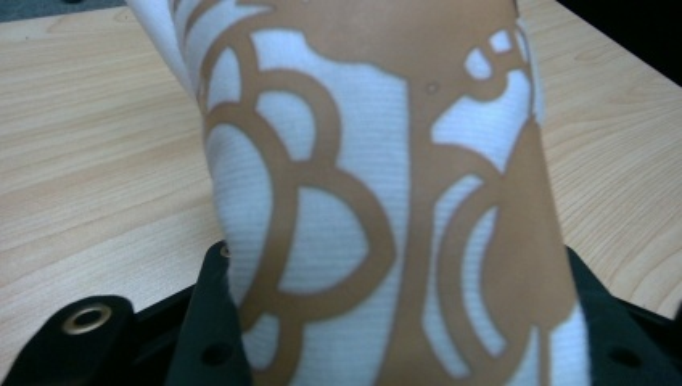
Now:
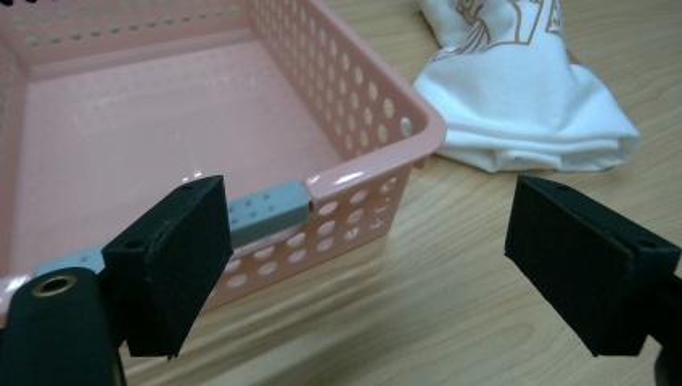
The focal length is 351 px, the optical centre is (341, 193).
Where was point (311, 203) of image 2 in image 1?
out of view
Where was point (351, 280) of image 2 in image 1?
out of view
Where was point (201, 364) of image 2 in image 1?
out of view
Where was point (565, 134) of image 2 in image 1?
out of view
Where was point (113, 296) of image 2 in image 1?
on the gripper
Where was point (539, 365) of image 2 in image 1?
out of view
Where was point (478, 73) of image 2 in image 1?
out of view
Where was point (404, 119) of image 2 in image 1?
out of view
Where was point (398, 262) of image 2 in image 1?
out of view
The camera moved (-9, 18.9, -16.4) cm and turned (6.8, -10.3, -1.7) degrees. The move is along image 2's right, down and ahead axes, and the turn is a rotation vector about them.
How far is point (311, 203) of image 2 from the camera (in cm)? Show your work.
Match in image 1: out of view, so can't triangulate
Estimated depth ~ 11.7 cm
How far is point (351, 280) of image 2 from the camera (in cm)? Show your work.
Match in image 1: out of view, so can't triangulate
Estimated depth ~ 18.6 cm
